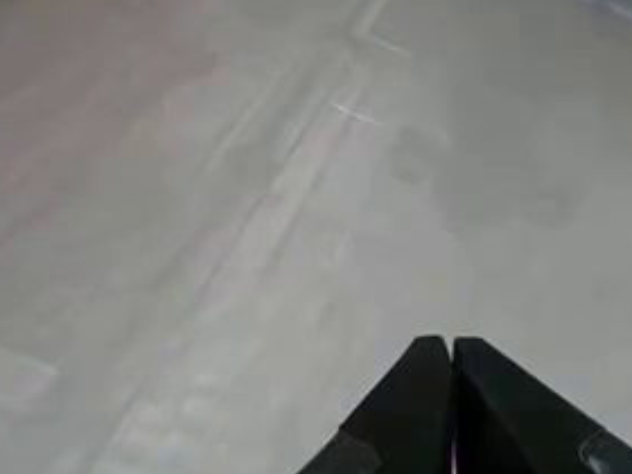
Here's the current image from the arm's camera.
What distance separates point column 299, row 244 from the camera? Round it. 30cm
What distance separates point column 592, row 98 from the camera? Round it. 47cm
What distance separates point column 348, row 89 from the camera? Round it. 39cm
What distance separates point column 195, row 416 from the camera? Round it. 23cm
What distance separates point column 490, row 448 from the camera? Round it. 8cm
What distance separates point column 265, row 265 from the camera? Round it. 29cm
